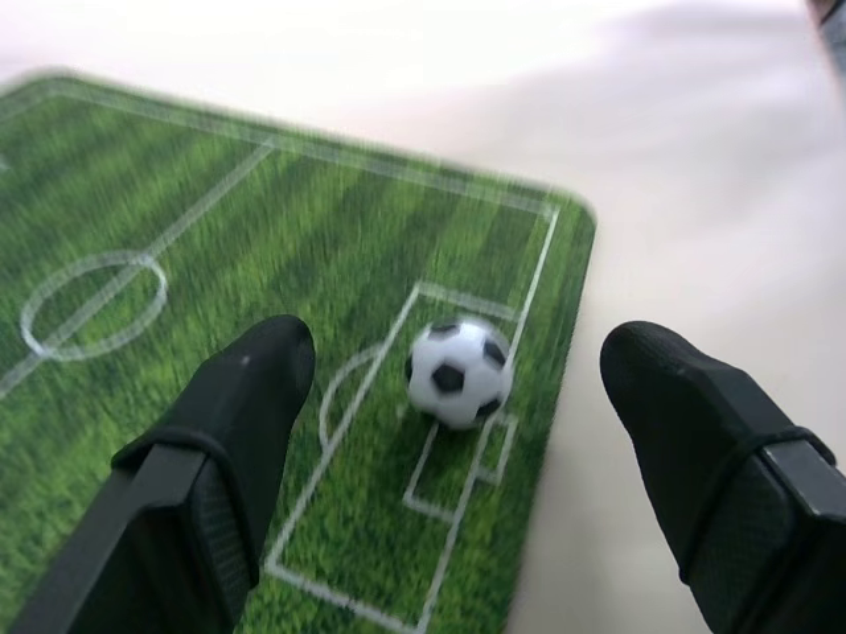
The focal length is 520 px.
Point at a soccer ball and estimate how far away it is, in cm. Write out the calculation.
Location: (459, 375)
Opposite edges: (451, 323), (467, 428)
Size in the image = √((467 - 451)² + (428 - 323)²) = 106 px
True size ≈ 2.5 cm
Distance from the camera = focal length · true size / size in the image = 520 · 2.5 / 106 = 12.3 cm
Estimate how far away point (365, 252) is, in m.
0.17
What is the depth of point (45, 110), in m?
0.23
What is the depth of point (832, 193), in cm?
19.4
